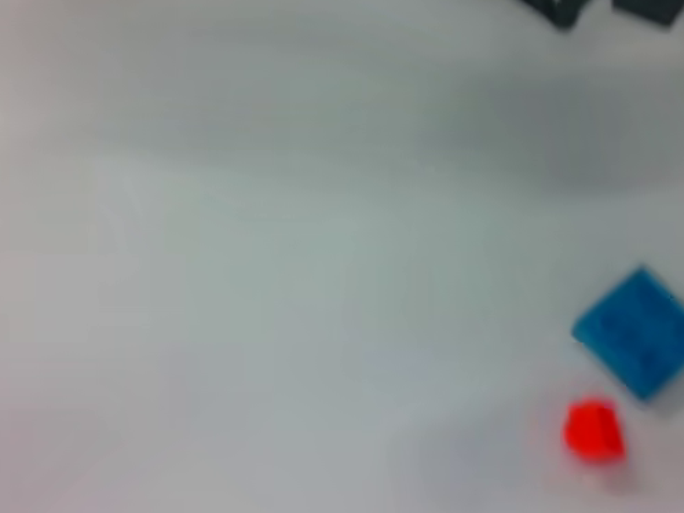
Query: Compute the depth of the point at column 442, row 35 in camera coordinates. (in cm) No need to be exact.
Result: About 35 centimetres.
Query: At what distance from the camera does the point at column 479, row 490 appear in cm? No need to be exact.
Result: About 27 centimetres.
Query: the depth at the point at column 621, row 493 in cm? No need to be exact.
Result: About 26 centimetres.
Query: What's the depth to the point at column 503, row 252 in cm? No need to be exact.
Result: About 30 centimetres.
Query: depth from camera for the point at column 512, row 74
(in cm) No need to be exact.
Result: About 34 centimetres.
